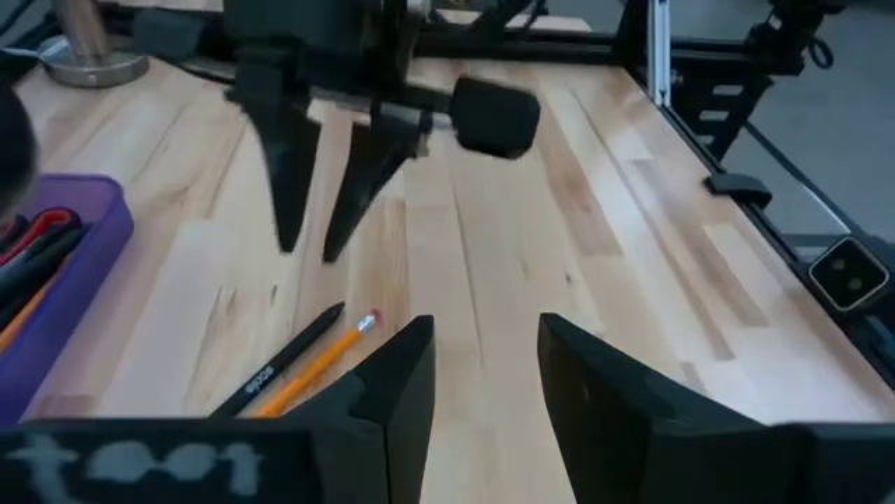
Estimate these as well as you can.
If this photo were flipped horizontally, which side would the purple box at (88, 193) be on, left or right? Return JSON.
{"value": "right"}

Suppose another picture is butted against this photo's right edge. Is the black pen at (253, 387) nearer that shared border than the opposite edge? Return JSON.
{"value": "no"}

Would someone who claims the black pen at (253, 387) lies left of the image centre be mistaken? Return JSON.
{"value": "no"}

